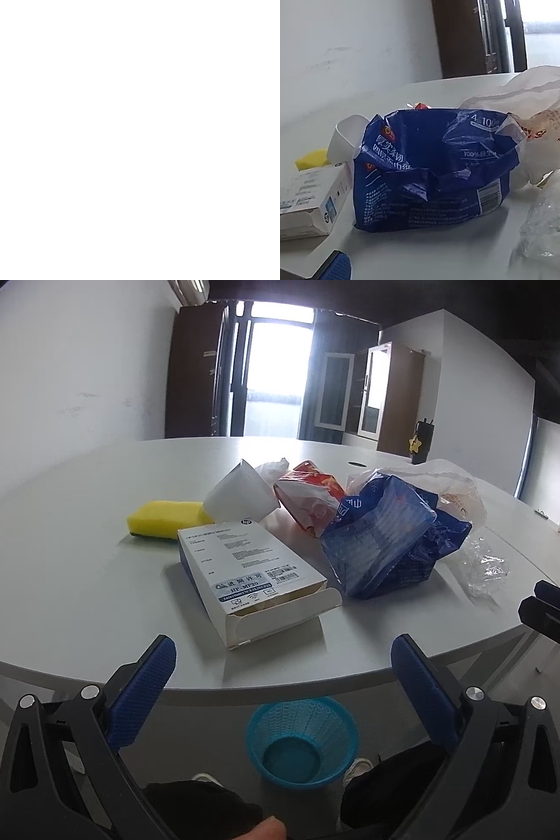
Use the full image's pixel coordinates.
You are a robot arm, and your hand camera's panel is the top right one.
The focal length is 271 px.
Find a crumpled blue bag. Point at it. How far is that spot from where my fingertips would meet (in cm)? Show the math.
Where the fingertips would meet: pixel (460, 254), depth ≈ 12.9 cm
Crumpled blue bag: pixel (435, 164), depth ≈ 22.6 cm
Ahead = object depth - fingertip depth = 22.6 - 12.9 = 9.7 cm
Right of the fingertips ≈ -2.1 cm
Down from the fingertips ≈ -4.9 cm
Straight-line distance = √(ahead² + right² + down²) = √(9.7² + (-2.1)² + (-4.9)²) = 11.1 cm
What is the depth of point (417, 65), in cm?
208.0
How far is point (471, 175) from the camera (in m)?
0.208
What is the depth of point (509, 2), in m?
2.942
